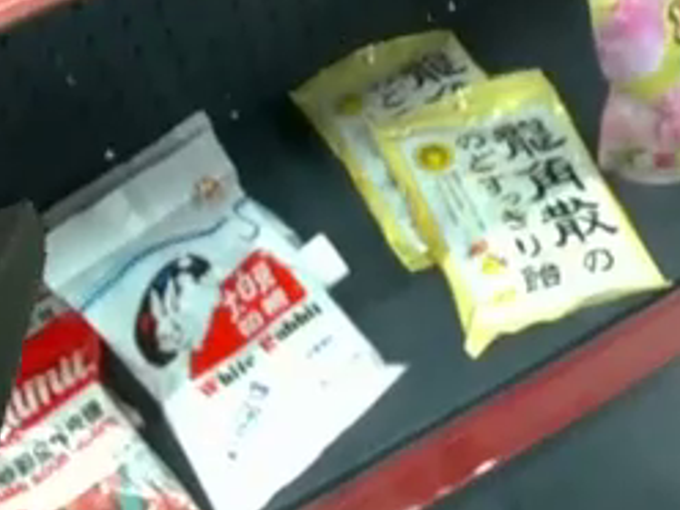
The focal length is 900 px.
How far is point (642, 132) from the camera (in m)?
0.568
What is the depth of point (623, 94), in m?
0.552
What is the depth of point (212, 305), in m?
0.537
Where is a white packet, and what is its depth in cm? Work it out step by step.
Position in the image: (179, 272)
Endpoints: (136, 377), (297, 253)
Span in pixels = √((297 - 136)² + (377 - 253)²) = 203 px
True span ≈ 12.0 cm
Depth = focal length · true span / span in pixels = 900 · 12.0 / 203 = 53.2 cm
